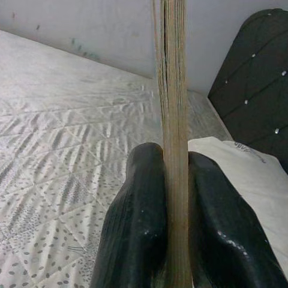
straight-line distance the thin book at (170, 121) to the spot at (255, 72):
110.5 cm.
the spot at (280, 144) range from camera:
81.2 cm.
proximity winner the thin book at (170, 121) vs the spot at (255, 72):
The thin book at (170, 121).
